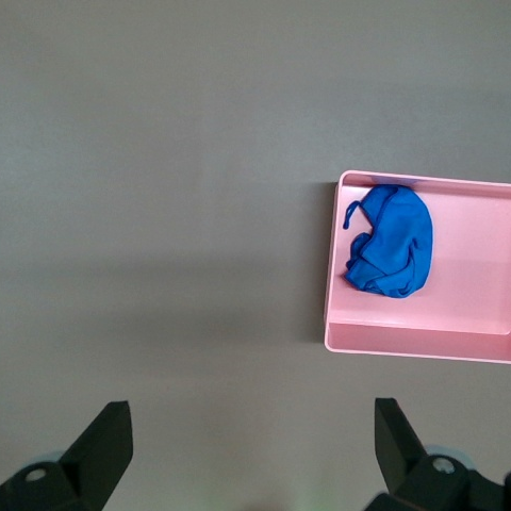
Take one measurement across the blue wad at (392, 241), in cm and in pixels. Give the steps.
True span ≈ 11.6 cm
Endpoints: (353, 241), (432, 241)
Span in pixels = 432 − 353 = 79 px
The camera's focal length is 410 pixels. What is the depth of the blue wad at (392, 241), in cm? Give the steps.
Distance from the camera = focal length × true span ÷ span in pixels = 410 × 11.6 ÷ 79 = 60.2 cm
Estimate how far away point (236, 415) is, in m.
0.687
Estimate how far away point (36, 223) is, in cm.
64.1
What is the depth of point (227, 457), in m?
0.698
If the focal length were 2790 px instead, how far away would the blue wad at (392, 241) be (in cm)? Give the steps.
Distance from the camera = focal length × true span ÷ span in pixels = 2790 × 11.6 ÷ 79 = 409.7 cm
